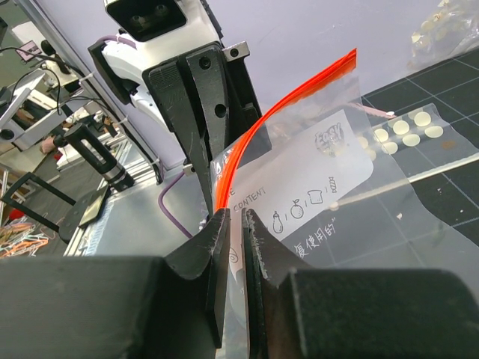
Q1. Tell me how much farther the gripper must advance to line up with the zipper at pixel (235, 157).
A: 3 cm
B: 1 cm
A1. A

